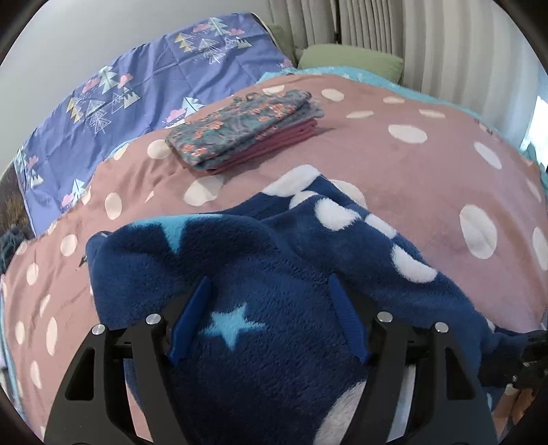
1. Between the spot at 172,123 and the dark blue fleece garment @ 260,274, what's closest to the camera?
Going with the dark blue fleece garment @ 260,274.
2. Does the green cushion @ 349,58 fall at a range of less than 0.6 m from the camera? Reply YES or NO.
NO
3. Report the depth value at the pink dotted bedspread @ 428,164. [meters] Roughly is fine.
Looks like 0.21 m.
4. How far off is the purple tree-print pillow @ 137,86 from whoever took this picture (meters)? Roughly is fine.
The depth is 0.64 m.
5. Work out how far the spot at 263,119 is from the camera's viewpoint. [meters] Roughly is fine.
About 0.28 m from the camera.
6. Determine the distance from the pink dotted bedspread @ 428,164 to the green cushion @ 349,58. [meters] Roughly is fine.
Approximately 0.86 m.
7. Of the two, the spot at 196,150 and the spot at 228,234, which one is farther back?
The spot at 196,150 sits farther back.
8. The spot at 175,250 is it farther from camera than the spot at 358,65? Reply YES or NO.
NO
